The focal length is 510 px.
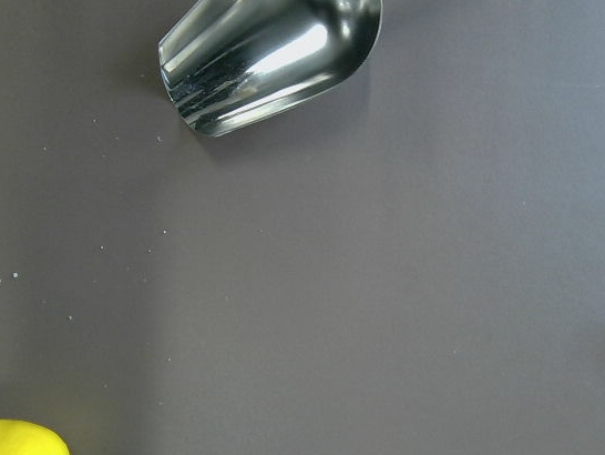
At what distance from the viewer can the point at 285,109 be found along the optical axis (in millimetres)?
330

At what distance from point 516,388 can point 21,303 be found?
34.8 cm

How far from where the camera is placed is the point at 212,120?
33.4 centimetres

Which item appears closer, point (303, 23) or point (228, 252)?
point (303, 23)

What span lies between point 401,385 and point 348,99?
0.203 m

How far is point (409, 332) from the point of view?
0.362m

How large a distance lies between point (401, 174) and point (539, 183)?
3.91 inches

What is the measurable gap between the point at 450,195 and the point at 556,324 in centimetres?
12.1

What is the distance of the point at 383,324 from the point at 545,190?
5.89 inches

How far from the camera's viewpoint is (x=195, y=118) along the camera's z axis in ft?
1.103

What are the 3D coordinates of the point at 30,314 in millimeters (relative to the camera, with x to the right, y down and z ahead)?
(-182, 58, 341)

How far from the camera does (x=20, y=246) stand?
13.35 inches

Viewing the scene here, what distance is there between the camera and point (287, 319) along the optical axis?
355 millimetres

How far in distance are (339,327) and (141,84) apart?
0.214 m

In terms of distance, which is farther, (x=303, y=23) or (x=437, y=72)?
(x=437, y=72)

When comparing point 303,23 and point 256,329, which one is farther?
point 256,329

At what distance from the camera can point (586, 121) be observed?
0.367m

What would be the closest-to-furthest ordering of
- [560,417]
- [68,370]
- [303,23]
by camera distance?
1. [303,23]
2. [68,370]
3. [560,417]

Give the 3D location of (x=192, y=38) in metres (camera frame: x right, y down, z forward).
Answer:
(-0.069, -0.118, 0.320)

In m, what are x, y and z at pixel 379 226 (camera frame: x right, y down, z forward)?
(0.054, 0.000, 0.358)

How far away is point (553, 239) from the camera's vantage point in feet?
1.206

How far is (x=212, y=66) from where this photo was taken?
12.73 inches

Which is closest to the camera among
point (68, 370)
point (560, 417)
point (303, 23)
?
point (303, 23)
